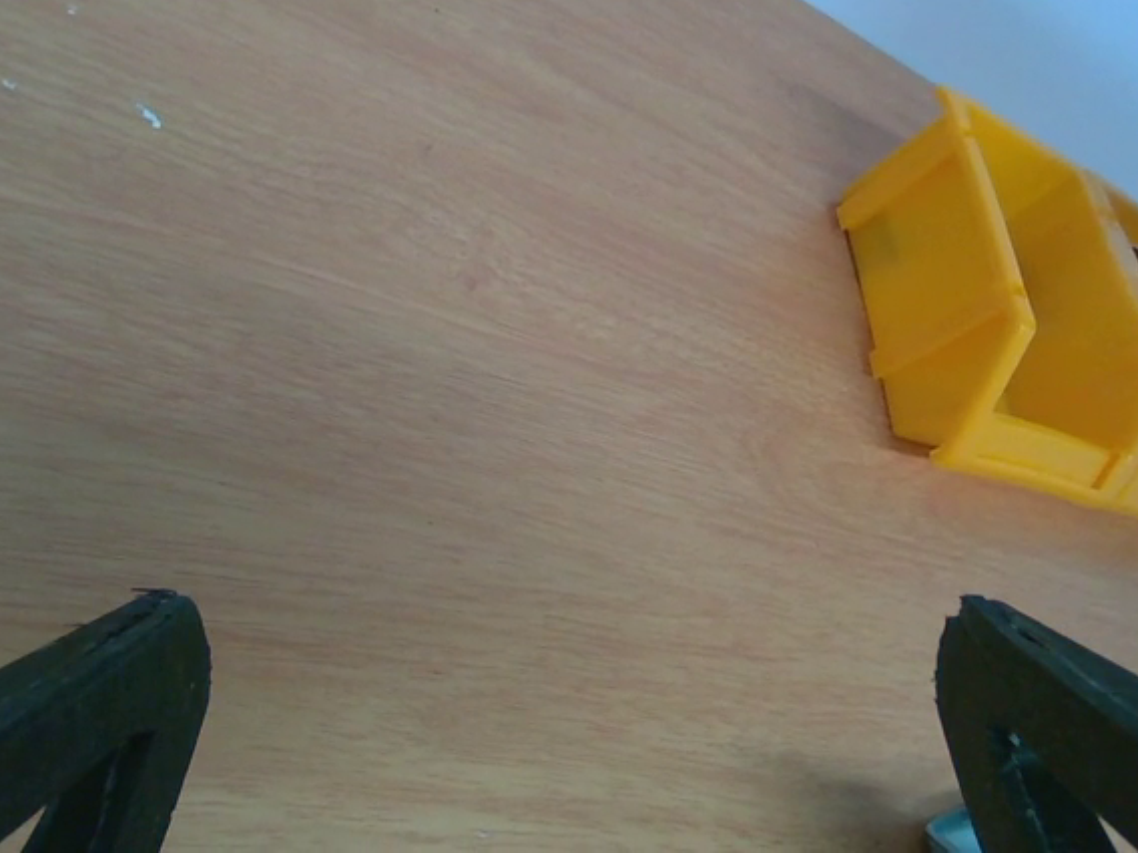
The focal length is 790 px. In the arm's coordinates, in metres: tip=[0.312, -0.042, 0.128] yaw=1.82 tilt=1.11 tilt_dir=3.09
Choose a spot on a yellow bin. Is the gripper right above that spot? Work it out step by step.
Yellow bin: at (1022, 296)
Spot straight below the gripper: (307, 748)
Offset right in the picture ≈ 0.225 m
Offset up in the picture ≈ 0.172 m
Picture right, in the arm's axes = (cos(yaw), sin(yaw)) = (cos(1.82), sin(1.82)) = (-0.247, 0.969)
Picture up, in the arm's axes = (-sin(yaw), cos(yaw)) = (-0.969, -0.247)
Move = offset right · picture right + offset up · picture up = 0.225 · (-0.247, 0.969) + 0.172 · (-0.969, -0.247) = (-0.222, 0.176) m
Goal = tip + move = (0.312, -0.042) + (-0.222, 0.176) = (0.090, 0.134) m
Distance to move = √((-0.222)² + 0.176²) = 0.283 m
Lined up (within 0.02 m)? 0.283 ≥ 0.02, so no
